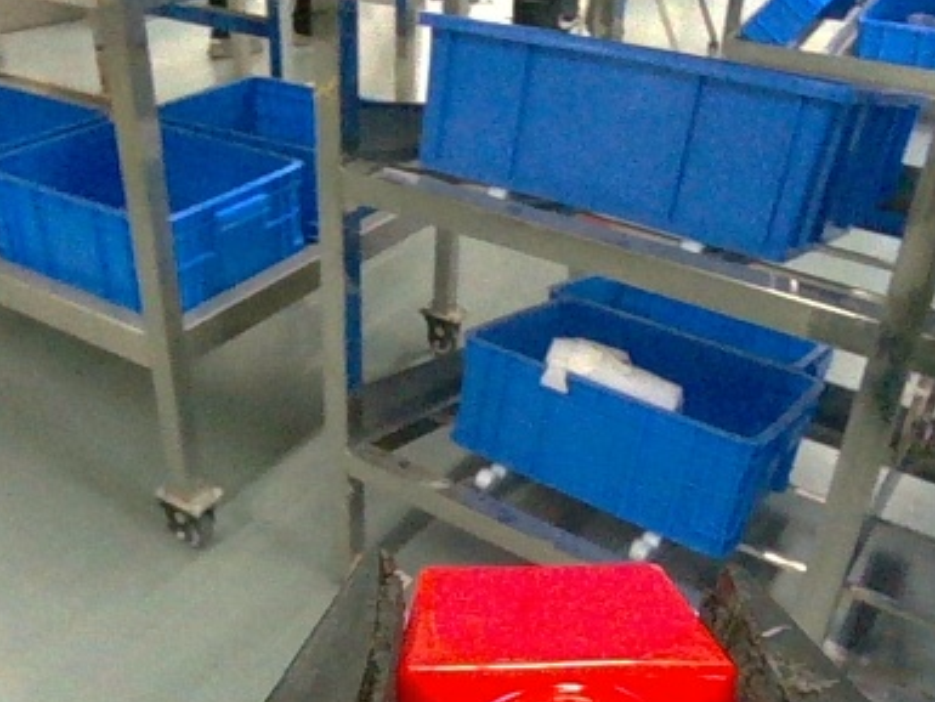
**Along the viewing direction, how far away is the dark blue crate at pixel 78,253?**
1.486m

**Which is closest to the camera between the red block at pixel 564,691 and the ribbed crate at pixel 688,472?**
The red block

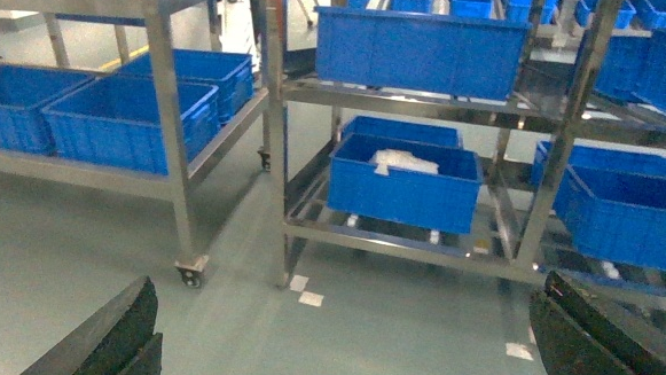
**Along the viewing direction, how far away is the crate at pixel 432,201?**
1.291m

